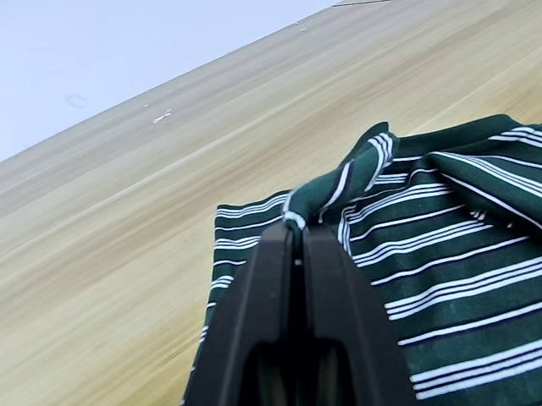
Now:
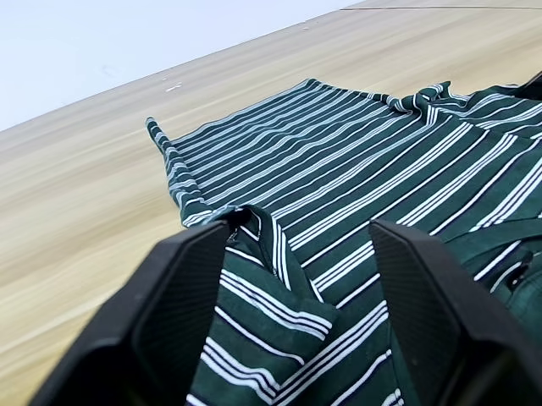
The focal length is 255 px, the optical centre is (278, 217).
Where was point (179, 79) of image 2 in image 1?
[166, 104]
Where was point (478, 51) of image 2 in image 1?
out of view
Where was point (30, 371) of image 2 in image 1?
out of view
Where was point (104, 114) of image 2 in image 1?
[75, 163]
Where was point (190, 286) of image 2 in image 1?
on the gripper
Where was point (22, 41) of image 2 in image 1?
out of view
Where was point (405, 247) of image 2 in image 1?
on the gripper
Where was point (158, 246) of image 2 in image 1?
on the gripper
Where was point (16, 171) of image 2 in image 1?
out of view
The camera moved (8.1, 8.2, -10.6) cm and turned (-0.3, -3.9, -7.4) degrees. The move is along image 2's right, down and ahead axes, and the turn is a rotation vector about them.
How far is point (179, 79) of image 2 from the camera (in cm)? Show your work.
In image 1: (166, 104)
Lens distortion: small
Without the rotation = (166, 104) rotated by (0.3, 3.9, 7.4) degrees = (201, 93)
Parallax in x = 201 - 179 = 22 px
Pixels from centre = 201 - 278 = -77 px
Depth = (focal length × move right - pixels from centre × move ahead) / parallax = (255 × 8.1 - (-77) × (-10.6)) / 22 = (2065.5 - 816.2) / 22 = 1249.3 / 22 = 56.8 cm
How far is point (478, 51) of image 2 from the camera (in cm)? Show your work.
In image 1: out of view, so can't triangulate
Depth by eye ≈ 36.2 cm
